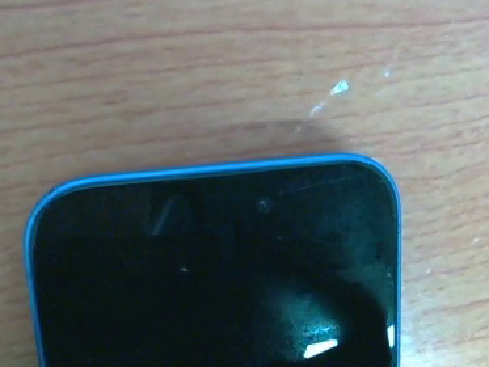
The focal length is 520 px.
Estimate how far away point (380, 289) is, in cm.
10.2
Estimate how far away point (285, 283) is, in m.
0.097
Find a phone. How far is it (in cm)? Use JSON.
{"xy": [215, 330], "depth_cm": 9.6}
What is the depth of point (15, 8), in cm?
8.9
